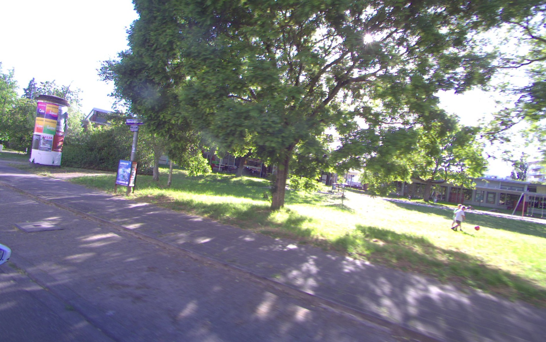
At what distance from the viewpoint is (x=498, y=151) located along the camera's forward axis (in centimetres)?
926

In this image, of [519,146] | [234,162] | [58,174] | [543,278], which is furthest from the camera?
[234,162]

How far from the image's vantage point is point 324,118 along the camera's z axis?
604cm

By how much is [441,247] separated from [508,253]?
2.46 m

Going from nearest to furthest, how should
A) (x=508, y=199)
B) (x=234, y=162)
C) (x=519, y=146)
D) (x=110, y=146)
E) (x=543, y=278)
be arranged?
(x=543, y=278) → (x=519, y=146) → (x=110, y=146) → (x=234, y=162) → (x=508, y=199)

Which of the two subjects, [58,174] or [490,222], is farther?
[490,222]

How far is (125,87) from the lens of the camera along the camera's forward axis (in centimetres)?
806

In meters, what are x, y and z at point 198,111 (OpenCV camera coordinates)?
(-1.60, -1.36, 5.94)

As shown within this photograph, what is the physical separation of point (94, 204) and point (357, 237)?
7400 mm

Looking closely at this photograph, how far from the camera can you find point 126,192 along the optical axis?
34.3 feet

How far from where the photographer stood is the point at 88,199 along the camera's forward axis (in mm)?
8818

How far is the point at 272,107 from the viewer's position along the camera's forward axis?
4905 mm

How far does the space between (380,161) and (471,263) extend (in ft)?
9.32

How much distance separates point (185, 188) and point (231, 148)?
1130 centimetres

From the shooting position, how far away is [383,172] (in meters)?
6.09

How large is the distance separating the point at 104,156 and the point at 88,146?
1.65 metres

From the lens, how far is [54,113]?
16543 millimetres

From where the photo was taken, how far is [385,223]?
12005 millimetres

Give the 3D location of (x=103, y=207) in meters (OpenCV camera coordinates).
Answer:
(-4.82, 0.77, 7.93)

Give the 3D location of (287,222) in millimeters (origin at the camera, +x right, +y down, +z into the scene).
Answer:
(372, 1196, 7959)

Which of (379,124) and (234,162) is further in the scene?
(234,162)

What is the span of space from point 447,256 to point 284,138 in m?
4.51

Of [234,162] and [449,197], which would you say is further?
[449,197]
